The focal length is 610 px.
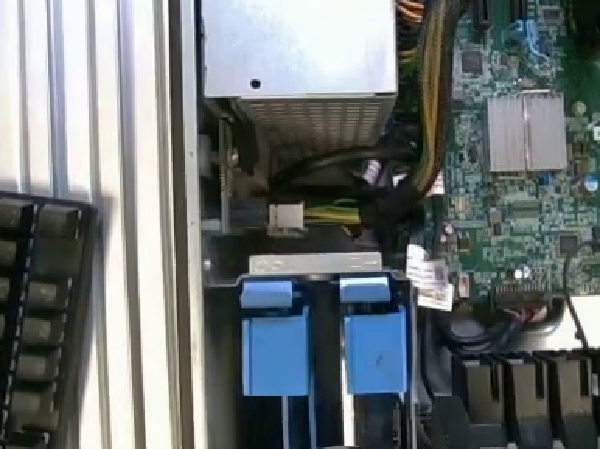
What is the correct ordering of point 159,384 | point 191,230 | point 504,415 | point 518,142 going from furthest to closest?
point 159,384 → point 518,142 → point 504,415 → point 191,230

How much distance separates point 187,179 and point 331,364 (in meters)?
0.090

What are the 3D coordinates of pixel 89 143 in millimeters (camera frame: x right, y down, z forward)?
(-124, -48, 379)

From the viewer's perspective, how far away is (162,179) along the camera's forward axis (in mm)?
376

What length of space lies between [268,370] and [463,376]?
108mm

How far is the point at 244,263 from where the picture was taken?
239 millimetres

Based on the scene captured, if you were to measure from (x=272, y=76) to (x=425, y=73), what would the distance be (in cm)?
9.2

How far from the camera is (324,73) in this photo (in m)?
0.200

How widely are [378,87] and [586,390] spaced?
0.560ft

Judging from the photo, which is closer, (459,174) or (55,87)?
(459,174)

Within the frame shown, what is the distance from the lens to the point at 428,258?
0.289 metres

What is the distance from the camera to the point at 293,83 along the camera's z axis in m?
0.200

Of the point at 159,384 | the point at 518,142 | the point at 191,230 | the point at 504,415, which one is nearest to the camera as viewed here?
the point at 191,230

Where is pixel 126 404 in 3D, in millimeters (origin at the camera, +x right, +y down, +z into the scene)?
(-102, 107, 373)

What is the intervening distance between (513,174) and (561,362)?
11.7 cm

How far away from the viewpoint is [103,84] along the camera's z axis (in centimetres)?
38.0

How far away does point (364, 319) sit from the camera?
20.6cm

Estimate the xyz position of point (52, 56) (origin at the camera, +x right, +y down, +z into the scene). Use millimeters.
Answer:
(-147, -100, 382)

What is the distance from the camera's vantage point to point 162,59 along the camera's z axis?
37.9 centimetres

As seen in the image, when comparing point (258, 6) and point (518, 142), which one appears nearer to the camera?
point (258, 6)

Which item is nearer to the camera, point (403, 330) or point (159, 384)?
point (403, 330)

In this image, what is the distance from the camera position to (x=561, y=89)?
1.117 feet

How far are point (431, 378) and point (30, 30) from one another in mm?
314
